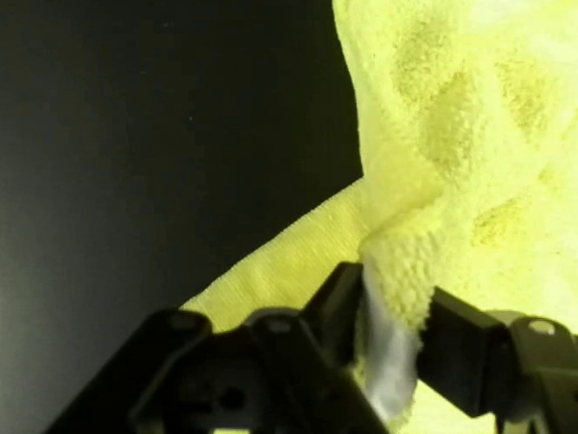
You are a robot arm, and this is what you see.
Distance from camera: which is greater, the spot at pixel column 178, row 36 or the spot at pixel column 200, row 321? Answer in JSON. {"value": "spot at pixel column 178, row 36"}
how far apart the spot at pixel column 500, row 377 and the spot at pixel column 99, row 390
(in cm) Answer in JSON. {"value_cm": 6.5}
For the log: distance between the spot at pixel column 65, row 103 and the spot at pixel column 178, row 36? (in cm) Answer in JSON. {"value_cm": 5.8}
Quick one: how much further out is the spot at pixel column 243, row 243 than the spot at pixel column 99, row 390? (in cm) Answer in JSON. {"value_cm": 17.8}
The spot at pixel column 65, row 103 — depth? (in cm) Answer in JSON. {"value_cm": 27.4}
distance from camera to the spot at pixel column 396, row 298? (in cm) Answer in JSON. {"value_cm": 14.8}
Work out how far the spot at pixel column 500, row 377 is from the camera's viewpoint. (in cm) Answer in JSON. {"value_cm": 10.5}
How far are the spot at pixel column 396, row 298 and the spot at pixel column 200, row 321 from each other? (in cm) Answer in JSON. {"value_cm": 4.8}
